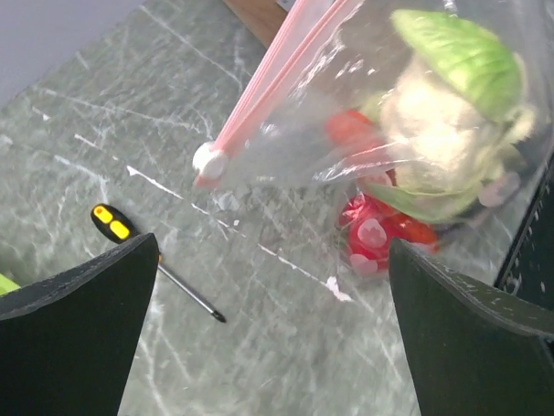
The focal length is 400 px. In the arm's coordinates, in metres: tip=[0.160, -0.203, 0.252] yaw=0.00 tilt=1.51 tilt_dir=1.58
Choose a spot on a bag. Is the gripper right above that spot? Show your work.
Bag: pixel (393, 104)
Where the gripper would land: (311, 377)
Gap right in the image ~ 0.063 m
Gap up in the image ~ 0.105 m
Image right, in the arm's axes = (cos(yaw), sin(yaw)) = (cos(0.00), sin(0.00)) = (1.000, 0.000)
Image up, in the arm's axes = (-sin(yaw), cos(yaw)) = (0.000, 1.000)
Move = gap right * image right + gap up * image up = 0.063 * (1.000, 0.000) + 0.105 * (0.000, 1.000) = (0.063, 0.105) m
New position = tip + move = (0.160, -0.203) + (0.063, 0.105) = (0.223, -0.098) m
Distance to move = sqrt(0.063**2 + 0.105**2) = 0.122 m
Lined up (within 0.02 m)? 0.122 >= 0.02, so no
